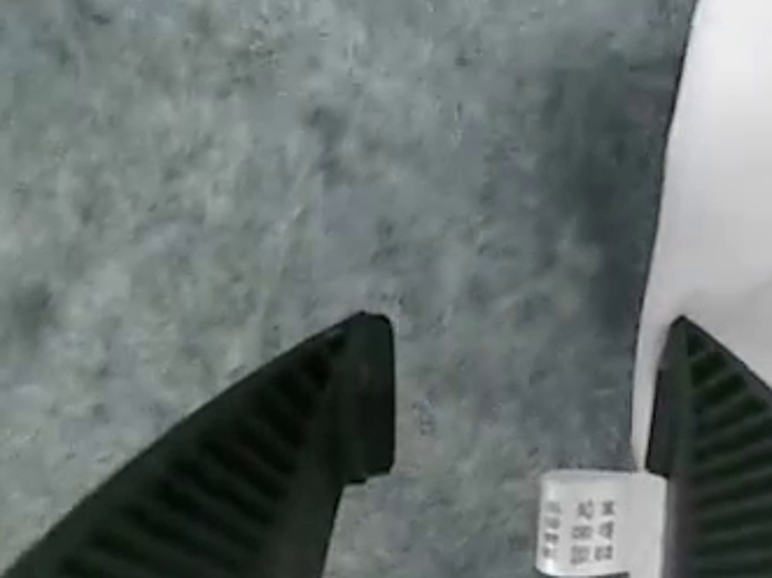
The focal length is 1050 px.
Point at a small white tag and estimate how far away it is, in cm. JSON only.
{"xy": [588, 506], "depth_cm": 17.3}
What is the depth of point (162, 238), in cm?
17.0
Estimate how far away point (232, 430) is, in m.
0.107
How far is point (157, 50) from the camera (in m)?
0.167
